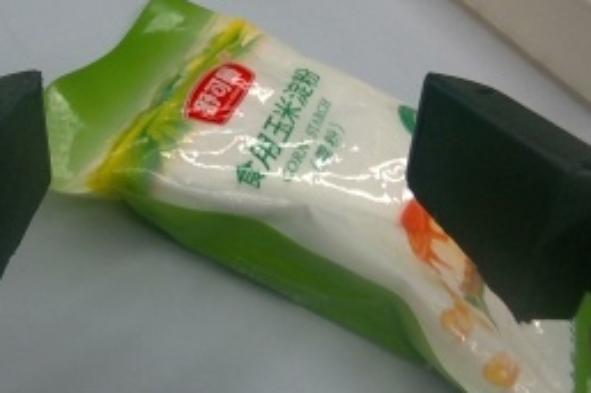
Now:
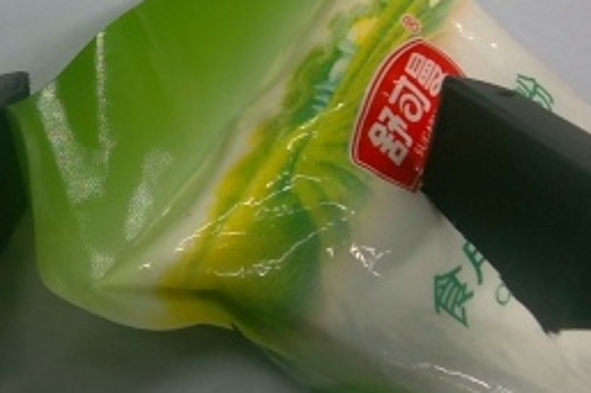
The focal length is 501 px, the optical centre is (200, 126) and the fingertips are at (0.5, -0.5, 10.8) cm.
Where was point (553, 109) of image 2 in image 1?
[316, 83]
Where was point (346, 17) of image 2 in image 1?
[184, 59]
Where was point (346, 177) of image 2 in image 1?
[179, 125]
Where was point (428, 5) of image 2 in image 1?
[240, 45]
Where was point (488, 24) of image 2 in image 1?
[281, 47]
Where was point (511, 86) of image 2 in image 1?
[289, 72]
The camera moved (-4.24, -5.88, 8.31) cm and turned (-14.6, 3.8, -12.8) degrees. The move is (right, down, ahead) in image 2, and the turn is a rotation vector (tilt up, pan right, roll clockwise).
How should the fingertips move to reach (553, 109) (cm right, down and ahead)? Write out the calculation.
Match in image 1: (316, 83)
Lens distortion: small
Corrected for the turn = (316, 83) rotated by (14.6, -3.8, 12.8) degrees = (308, -24)
Shift in x = 308 − 553 = -245 px
Pixels from centre = 308 − 200 = 108 px
Depth = (focal length × move right − pixels from centre × move ahead) / shift = (501 × (-4.24) − 108 × 8.31) / (-245) = (-2124.24 − 897.48) / (-245) = -3021.72 / (-245) = 12.3 cm
Right of the camera = (x − centre x) × depth / focal length = (553 − 200) × 12.3 / 501 = 8.7 cm
Down from the camera = (y − centre y) × depth / focal length = (109 − 126) × 12.3 / 501 = -0.4 cm
Offset = (right, down, depth) − fingertips = (8.7, -0.4, 12.3) − (0.5, -0.5, 10.8) = (8.2, 0.1, 1.5) cm
Between the fingers? no
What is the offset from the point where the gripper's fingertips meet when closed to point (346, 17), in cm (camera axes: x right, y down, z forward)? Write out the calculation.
Match in image 1: (184, 59)
Lens distortion: small
Corrected for the turn = (184, 59) rotated by (14.6, -3.8, 12.8) degrees = (180, -84)
Shift in x = 180 − 346 = -166 px
Pixels from centre = 180 − 200 = -20 px
Depth = (focal length × move right − pixels from centre × move ahead) / shift = (501 × (-4.24) − (-20) × 8.31) / (-166) = (-2124.24 − (-166.2)) / (-166) = -1958.04 / (-166) = 11.8 cm
Right of the camera = (x − centre x) × depth / focal length = (346 − 200) × 11.8 / 501 = 3.4 cm
Down from the camera = (y − centre y) × depth / focal length = (17 − 126) × 11.8 / 501 = -2.6 cm
Offset = (right, down, depth) − fingertips = (3.4, -2.6, 11.8) − (0.5, -0.5, 10.8) = (2.9, -2.1, 1.0) cm
Between the fingers? no
